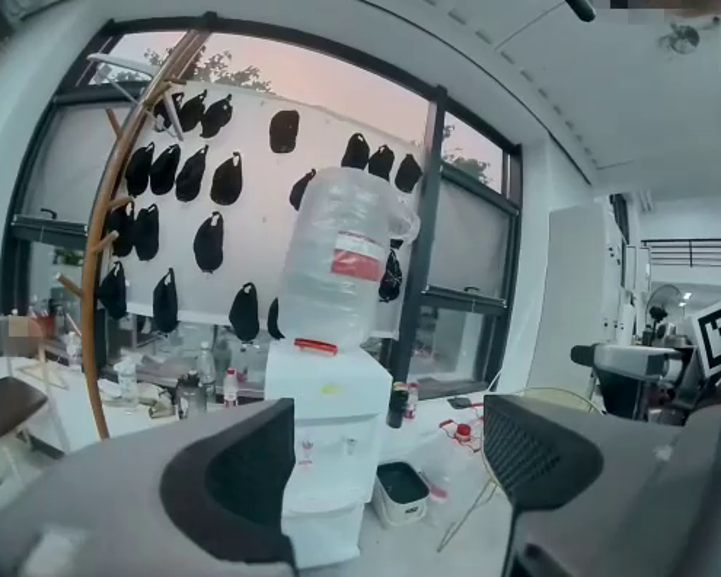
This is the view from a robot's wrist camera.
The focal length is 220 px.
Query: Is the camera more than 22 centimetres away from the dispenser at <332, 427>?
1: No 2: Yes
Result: 2
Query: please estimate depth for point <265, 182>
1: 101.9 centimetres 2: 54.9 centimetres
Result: 1
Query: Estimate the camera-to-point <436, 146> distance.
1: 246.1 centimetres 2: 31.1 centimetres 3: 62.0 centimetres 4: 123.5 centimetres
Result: 4
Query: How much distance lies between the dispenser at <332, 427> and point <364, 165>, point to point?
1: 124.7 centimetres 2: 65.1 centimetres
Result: 1
